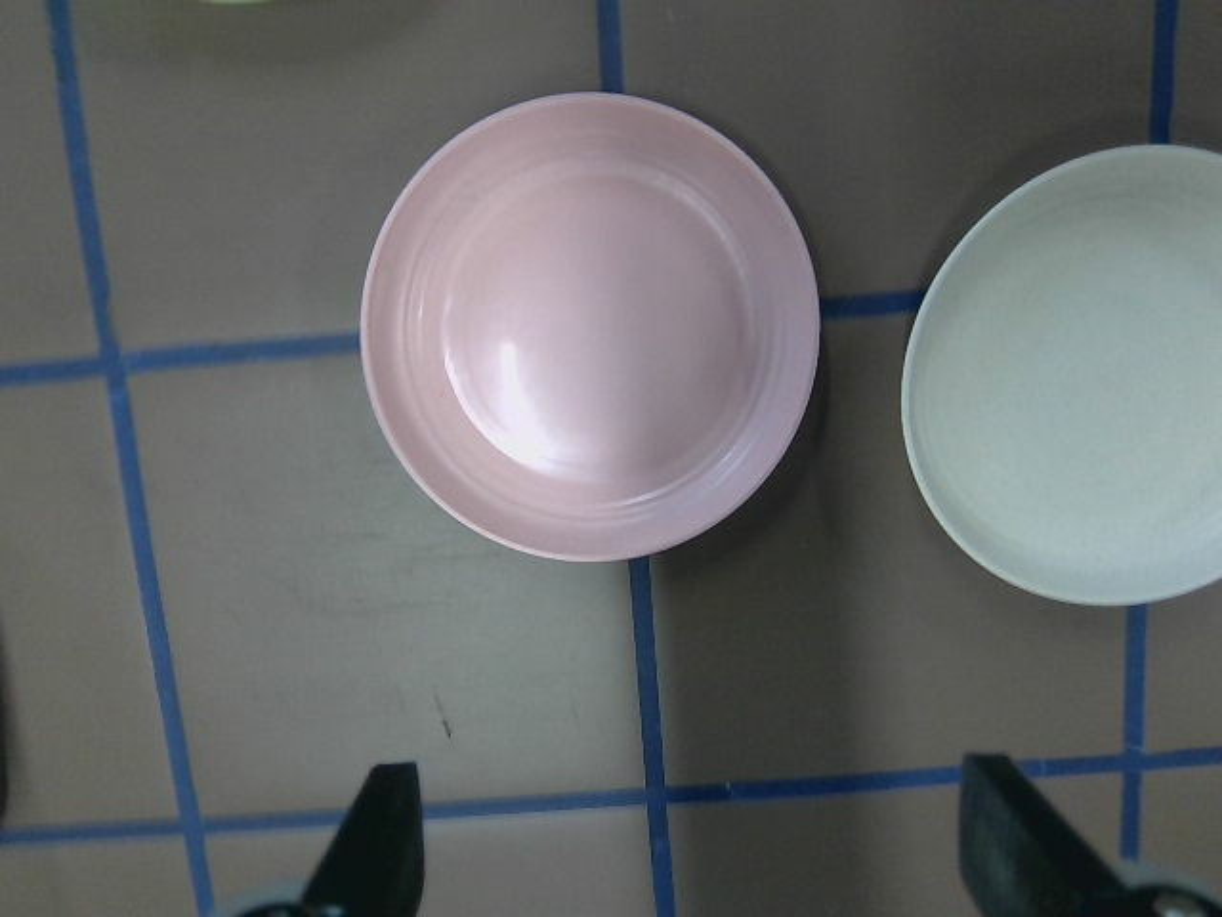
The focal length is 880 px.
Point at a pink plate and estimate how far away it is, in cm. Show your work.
Position in the image: (594, 325)
Edge pixels: (533, 555), (647, 99)
Size in pixels = √((647 − 533)² + (555 − 99)²) = 470 px
Actual size ≈ 21.0 cm
Distance = focal length × actual size ÷ size in pixels = 880 × 21.0 ÷ 470 = 39.3 cm
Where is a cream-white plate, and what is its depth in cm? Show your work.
Position in the image: (1077, 383)
Edge pixels: (1061, 165), (1061, 600)
Size in pixels = 600 − 165 = 435 px
Actual size ≈ 18.9 cm
Distance = focal length × actual size ÷ size in pixels = 880 × 18.9 ÷ 435 = 38.2 cm
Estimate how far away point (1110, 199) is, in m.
0.38
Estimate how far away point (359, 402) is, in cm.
41.5
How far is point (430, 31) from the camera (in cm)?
38.3
